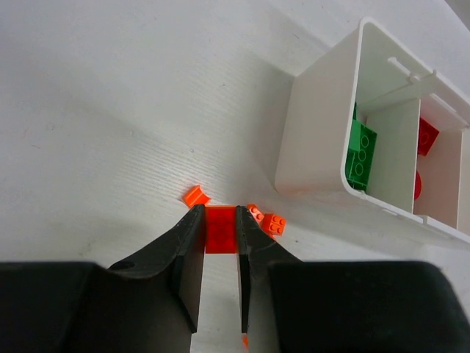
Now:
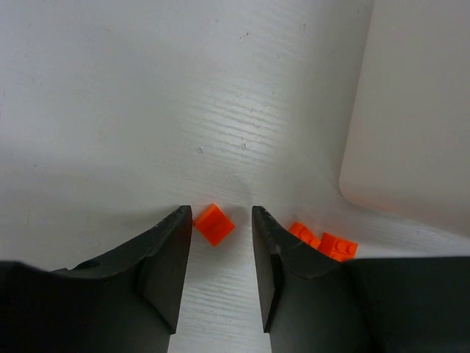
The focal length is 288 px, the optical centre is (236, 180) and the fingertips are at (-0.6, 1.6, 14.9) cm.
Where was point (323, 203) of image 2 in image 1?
[265, 192]
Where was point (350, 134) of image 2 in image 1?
[281, 151]
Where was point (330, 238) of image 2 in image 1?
[269, 214]
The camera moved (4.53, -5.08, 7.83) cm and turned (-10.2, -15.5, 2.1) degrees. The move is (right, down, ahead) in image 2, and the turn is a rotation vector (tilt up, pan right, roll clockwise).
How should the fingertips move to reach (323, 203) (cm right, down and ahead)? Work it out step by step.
Same point in image 1: (265, 192)
Lens distortion: small
Without the rotation = (265, 192) rotated by (10.2, 15.5, -2.1) degrees = (348, 137)
Parallax in y = 137 - 203 = -66 px
Pixels from centre = 137 - 180 = -43 px
Depth = (focal length · move down - pixels from centre · move ahead) / parallax = (288 · (-5.08) - (-43) · 7.83) / (-66) = (-1463.04 - (-336.69)) / (-66) = -1126.35 / (-66) = 17.1 cm
Right of the camera = (x - centre x) · depth / focal length = (323 - 236) · 17.1 / 288 = 5.2 cm
Down from the camera = (y - centre y) · depth / focal length = (203 - 180) · 17.1 / 288 = 1.4 cm
From the fingertips = (right, down, depth) - fingertips = (5.2, 1.4, 17.1) - (-0.6, 1.6, 14.9) = (5.8, -0.2, 2.2) cm
Between the fingers? no
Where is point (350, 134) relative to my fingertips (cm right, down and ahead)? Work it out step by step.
Same point in image 1: (281, 151)
Lens distortion: small
Without the rotation = (281, 151) rotated by (10.2, 15.5, -2.1) degrees = (368, 89)
Parallax in y = 89 - 134 = -45 px
Pixels from centre = 89 - 180 = -91 px
Depth = (focal length · move down - pixels from centre · move ahead) / parallax = (288 · (-5.08) - (-91) · 7.83) / (-45) = (-1463.04 - (-712.53)) / (-45) = -750.51 / (-45) = 16.7 cm
Right of the camera = (x - centre x) · depth / focal length = (350 - 236) · 16.7 / 288 = 6.6 cm
Down from the camera = (y - centre y) · depth / focal length = (134 - 180) · 16.7 / 288 = -2.7 cm
From the fingertips = (right, down, depth) - fingertips = (6.6, -2.7, 16.7) - (-0.6, 1.6, 14.9) = (7.2, -4.3, 1.8) cm
Between the fingers? no
